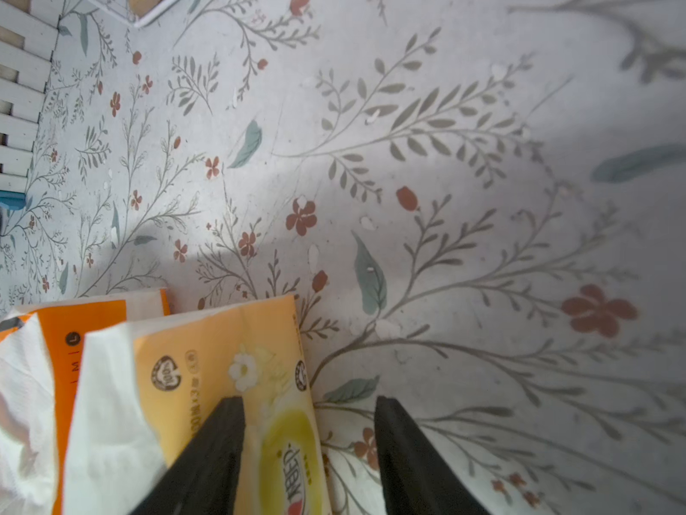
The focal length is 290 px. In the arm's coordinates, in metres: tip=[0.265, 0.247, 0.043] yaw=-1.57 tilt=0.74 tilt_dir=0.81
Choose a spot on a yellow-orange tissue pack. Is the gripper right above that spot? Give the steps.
Yellow-orange tissue pack: pixel (161, 369)
Where the gripper would land: (351, 382)
Offset right in the image ≈ -0.026 m
Offset up in the image ≈ 0.020 m
Image right, in the arm's axes = (cos(yaw), sin(yaw)) = (cos(-1.57), sin(-1.57)) = (0.001, -1.000)
Image up, in the arm's axes = (-sin(yaw), cos(yaw)) = (1.000, 0.001)
Move = offset right * image right + offset up * image up = -0.026 * (0.001, -1.000) + 0.020 * (1.000, 0.001) = (0.020, 0.026) m
Goal = tip + move = (0.265, 0.247) + (0.020, 0.026) = (0.285, 0.273) m
Length of the move = sqrt(0.020^2 + 0.026^2) = 0.033 m
Lined up (within 0.02 m)? 0.033 >= 0.02, so no
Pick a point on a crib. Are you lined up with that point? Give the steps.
Crib: pixel (29, 63)
Where the gripper would land: (351, 382)
Offset right in the image ≈ -0.343 m
Offset up in the image ≈ 0.233 m
Image right, in the arm's axes = (cos(yaw), sin(yaw)) = (cos(-1.57), sin(-1.57)) = (0.001, -1.000)
Image up, in the arm's axes = (-sin(yaw), cos(yaw)) = (1.000, 0.001)
Move = offset right * image right + offset up * image up = -0.343 * (0.001, -1.000) + 0.233 * (1.000, 0.001) = (0.233, 0.343) m
Goal = tip + move = (0.265, 0.247) + (0.233, 0.343) = (0.498, 0.590) m
Length of the move = sqrt(0.233^2 + 0.343^2) = 0.415 m
Lined up (within 0.02 m)? 0.415 >= 0.02, so no
